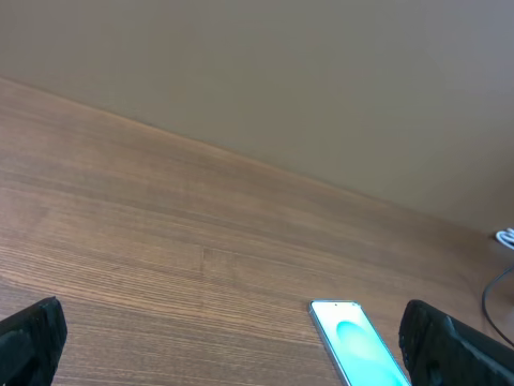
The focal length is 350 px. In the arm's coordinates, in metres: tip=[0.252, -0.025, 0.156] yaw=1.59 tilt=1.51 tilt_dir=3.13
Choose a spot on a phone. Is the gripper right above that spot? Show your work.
Phone: at (364, 362)
Spot straight below the gripper: below the image
Error right in the image ≈ 0.195 m
Error up in the image ≈ 0.136 m
Image right, in the arm's axes = (cos(yaw), sin(yaw)) = (cos(1.59), sin(1.59)) = (-0.019, 1.000)
Image up, in the arm's axes = (-sin(yaw), cos(yaw)) = (-1.000, -0.019)
Move = error right · image right + error up · image up = 0.195 · (-0.019, 1.000) + 0.136 · (-1.000, -0.019) = (-0.140, 0.192) m
New position = tip + move = (0.252, -0.025) + (-0.140, 0.192) = (0.112, 0.167) m
Length of the move = √((-0.140)² + 0.192²) = 0.238 m
Lined up (within 0.02 m)? 0.238 ≥ 0.02, so no
